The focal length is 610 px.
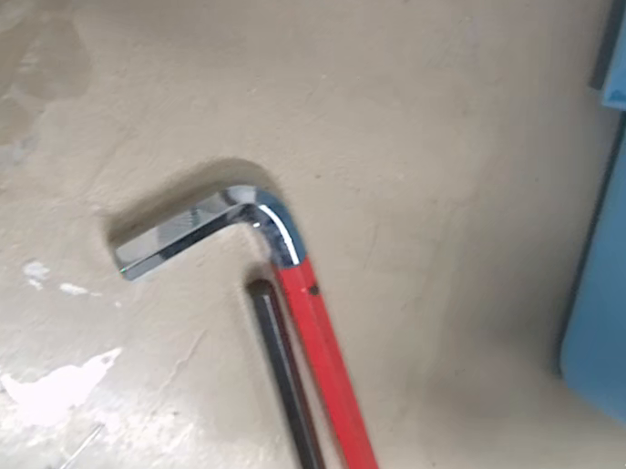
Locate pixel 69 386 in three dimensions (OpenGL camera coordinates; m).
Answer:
(-0.068, -0.039, -0.165)

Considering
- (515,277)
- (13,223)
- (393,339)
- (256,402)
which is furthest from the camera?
(515,277)

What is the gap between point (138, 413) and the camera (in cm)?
17.8

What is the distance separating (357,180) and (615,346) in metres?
0.117

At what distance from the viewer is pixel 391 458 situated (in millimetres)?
235

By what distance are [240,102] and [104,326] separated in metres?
0.069

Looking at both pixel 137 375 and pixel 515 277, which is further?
pixel 515 277

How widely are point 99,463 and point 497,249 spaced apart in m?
0.151

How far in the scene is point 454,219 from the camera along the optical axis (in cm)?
21.9

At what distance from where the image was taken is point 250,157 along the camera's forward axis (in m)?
0.174

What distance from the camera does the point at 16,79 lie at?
0.448ft

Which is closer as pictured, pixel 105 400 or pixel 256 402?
pixel 105 400

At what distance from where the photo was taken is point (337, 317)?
205mm

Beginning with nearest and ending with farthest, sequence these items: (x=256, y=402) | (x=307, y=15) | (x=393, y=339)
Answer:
1. (x=307, y=15)
2. (x=256, y=402)
3. (x=393, y=339)

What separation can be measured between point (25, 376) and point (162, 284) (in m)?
0.043

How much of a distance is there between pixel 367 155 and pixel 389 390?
0.264 feet

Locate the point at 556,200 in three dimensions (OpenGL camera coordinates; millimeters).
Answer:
(86, 13, -242)

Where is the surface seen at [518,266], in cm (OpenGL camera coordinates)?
(7.2, -1.0, -24.1)

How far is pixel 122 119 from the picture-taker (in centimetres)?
15.2

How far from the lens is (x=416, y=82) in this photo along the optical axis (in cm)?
19.6

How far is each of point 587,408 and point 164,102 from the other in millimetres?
223

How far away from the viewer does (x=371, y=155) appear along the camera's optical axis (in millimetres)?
194
